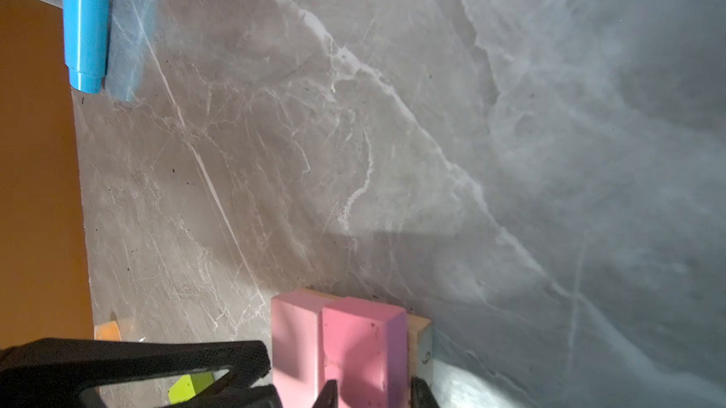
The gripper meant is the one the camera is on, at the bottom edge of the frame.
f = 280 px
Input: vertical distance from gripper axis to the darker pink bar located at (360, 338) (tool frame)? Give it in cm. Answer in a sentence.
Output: The up/down offset of the darker pink bar located at (360, 338) from the tool axis, in the end effector's frame, is 1.7 centimeters up.
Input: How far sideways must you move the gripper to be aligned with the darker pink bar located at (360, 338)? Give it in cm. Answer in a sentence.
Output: The sideways correction needed to align the end effector with the darker pink bar located at (360, 338) is 0.4 centimeters to the left.
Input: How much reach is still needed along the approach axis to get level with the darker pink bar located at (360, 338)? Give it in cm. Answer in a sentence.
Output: In the gripper's forward direction, the gap from the tips to the darker pink bar located at (360, 338) measures 0.7 centimeters.
